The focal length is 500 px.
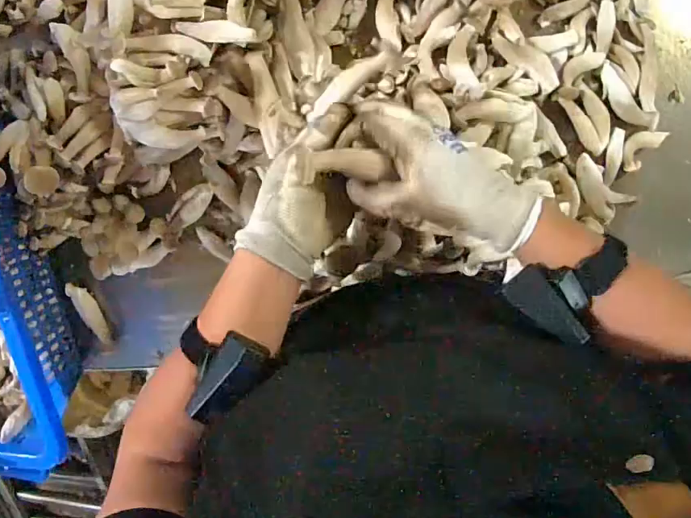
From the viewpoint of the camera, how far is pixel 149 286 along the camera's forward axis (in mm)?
625

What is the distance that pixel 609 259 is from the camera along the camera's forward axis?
32.1 centimetres

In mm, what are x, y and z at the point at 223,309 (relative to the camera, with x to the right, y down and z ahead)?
(-93, 40, 371)

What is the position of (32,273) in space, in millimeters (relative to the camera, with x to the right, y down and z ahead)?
(-383, 28, 525)

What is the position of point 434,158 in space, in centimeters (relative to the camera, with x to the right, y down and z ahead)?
(6.2, -6.8, 33.3)

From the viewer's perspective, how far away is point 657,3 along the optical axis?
1.506 feet

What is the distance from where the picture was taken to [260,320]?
0.370 metres

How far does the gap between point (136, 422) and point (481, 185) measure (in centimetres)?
29.8

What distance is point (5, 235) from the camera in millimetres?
461

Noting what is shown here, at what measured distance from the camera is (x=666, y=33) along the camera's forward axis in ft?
1.534

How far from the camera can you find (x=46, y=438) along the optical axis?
455mm

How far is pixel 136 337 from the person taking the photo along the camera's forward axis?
62.4 cm

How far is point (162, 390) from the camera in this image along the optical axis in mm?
335
